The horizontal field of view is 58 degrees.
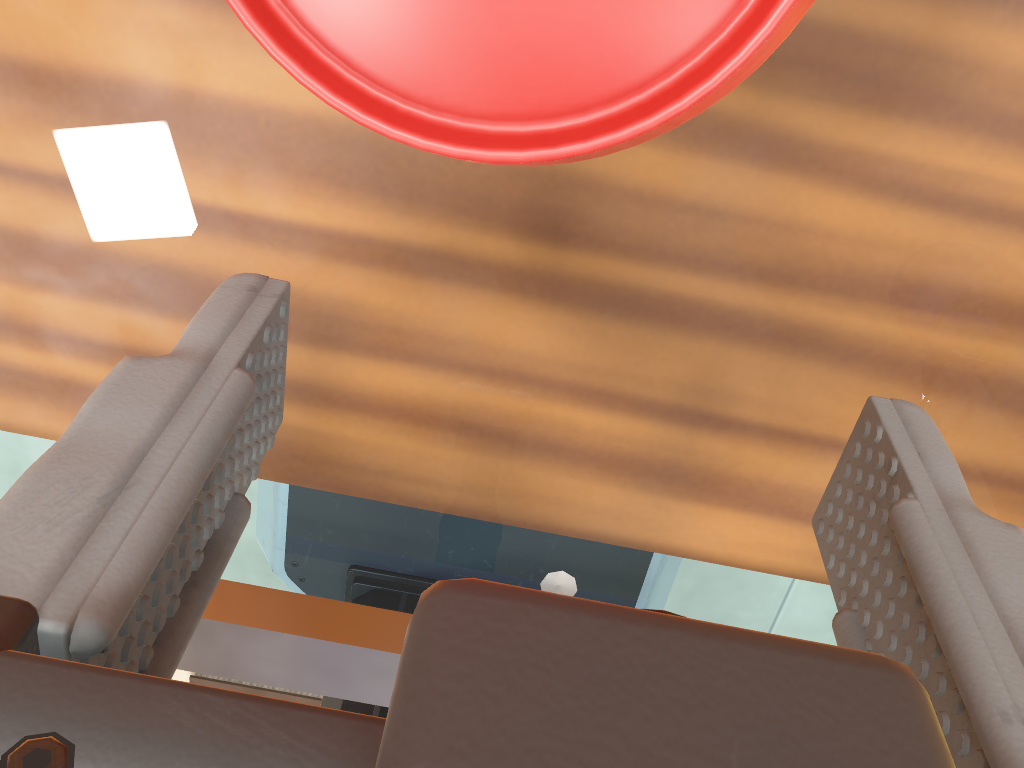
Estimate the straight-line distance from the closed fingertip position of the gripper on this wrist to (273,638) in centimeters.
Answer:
15.4

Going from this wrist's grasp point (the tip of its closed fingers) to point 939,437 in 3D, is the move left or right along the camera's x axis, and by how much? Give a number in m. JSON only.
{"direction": "right", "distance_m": 0.057}

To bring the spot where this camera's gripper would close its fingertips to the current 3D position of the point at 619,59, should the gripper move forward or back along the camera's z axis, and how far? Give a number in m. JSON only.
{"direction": "back", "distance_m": 0.077}

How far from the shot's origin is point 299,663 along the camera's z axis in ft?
0.90

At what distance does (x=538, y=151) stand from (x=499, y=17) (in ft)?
0.04

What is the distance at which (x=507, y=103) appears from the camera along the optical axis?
0.08 m

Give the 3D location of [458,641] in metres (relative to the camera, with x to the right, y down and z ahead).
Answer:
(-0.003, 0.014, 0.051)

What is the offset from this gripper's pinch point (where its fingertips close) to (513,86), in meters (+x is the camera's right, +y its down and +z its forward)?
(-0.009, -0.030, -0.075)

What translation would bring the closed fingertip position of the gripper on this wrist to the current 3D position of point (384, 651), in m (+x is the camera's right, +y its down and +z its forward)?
(-0.046, 0.074, 0.112)

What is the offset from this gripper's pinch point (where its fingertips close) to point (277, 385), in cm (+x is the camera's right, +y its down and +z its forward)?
(-4.8, -0.4, -0.4)

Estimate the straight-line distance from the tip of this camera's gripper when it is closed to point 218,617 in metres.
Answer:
0.16

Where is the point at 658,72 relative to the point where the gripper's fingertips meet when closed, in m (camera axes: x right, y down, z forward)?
(0.004, -0.031, -0.076)

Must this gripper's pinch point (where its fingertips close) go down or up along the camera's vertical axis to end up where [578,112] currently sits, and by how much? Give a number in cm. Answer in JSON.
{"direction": "up", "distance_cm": 2.9}

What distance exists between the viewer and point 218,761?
66 mm

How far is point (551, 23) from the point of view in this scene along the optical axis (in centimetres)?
8.0

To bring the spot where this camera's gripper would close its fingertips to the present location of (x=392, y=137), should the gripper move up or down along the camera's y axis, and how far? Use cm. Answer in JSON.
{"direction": "up", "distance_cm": 2.6}

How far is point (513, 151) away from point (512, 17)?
0.01 meters

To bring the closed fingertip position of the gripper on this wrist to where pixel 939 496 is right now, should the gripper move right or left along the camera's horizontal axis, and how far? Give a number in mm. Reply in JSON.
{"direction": "right", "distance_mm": 51}

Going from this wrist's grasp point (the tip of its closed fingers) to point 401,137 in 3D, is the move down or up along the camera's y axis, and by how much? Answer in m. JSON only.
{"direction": "up", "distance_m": 0.026}

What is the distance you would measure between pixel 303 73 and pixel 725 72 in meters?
0.04
